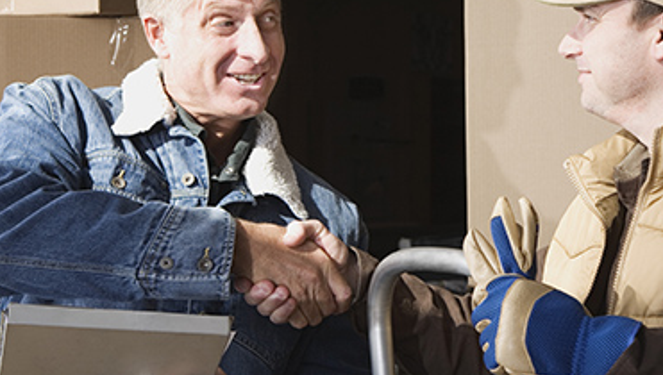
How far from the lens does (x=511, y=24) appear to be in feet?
6.63

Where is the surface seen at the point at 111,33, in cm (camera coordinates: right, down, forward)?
(-37, -26, 206)

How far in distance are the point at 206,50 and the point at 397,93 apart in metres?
7.93

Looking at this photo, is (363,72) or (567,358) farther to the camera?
(363,72)

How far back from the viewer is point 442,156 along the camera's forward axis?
981 centimetres

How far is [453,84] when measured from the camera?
10056 mm

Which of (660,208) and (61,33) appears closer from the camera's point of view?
(660,208)

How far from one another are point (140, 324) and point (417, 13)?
872 cm

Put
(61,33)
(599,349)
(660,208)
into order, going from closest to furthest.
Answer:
(599,349) → (660,208) → (61,33)

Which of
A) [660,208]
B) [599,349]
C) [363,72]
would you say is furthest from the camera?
[363,72]

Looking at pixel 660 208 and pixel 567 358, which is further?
pixel 660 208

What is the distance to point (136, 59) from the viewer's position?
206cm

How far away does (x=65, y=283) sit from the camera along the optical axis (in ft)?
4.64

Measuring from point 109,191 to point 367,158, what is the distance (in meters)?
7.71

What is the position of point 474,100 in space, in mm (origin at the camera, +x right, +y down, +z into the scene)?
(245, -149, 2062)

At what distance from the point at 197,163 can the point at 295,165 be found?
0.67ft

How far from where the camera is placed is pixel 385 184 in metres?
9.41

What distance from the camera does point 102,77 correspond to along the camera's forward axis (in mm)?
2079

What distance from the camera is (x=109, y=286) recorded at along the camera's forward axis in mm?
1424

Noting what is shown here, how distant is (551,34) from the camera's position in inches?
78.2

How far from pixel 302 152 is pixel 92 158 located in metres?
7.22

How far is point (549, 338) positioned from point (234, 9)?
0.66 meters

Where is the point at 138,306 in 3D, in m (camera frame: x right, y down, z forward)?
(-0.24, 0.15, 1.54)
